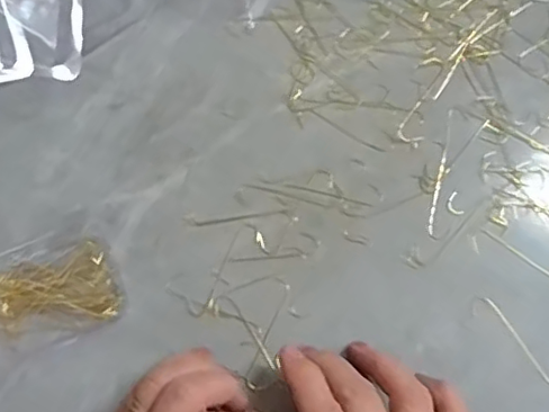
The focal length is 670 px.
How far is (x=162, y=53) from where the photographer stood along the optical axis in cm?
44.4

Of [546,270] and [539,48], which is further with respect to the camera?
[539,48]

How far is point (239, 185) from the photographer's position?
410mm

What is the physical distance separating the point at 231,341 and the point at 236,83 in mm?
164

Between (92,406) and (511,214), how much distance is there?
264 mm

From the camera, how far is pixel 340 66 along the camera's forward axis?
0.435 m

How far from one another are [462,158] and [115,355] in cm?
23.6

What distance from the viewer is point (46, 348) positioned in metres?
0.378

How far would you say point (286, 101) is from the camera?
0.424m

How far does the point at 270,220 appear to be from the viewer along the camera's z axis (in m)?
0.399

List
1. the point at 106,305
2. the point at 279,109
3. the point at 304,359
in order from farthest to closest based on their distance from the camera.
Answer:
the point at 279,109
the point at 106,305
the point at 304,359

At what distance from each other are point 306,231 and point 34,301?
16.2 centimetres

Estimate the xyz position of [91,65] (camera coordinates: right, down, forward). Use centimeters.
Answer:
(-11.9, -9.1, 43.6)

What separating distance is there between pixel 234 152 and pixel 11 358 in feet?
0.578

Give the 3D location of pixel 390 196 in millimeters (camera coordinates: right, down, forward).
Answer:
(70, -6, 403)

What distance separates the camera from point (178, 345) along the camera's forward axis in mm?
377

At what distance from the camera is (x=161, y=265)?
392mm

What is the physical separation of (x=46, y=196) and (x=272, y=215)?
0.140 m

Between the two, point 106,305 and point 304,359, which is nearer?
point 304,359

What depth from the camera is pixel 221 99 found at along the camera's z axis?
428 mm

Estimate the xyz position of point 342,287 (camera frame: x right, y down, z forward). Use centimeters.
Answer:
(3.9, 4.7, 38.5)

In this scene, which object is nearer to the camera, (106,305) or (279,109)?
(106,305)

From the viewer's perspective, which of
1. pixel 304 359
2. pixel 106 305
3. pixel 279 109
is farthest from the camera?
pixel 279 109
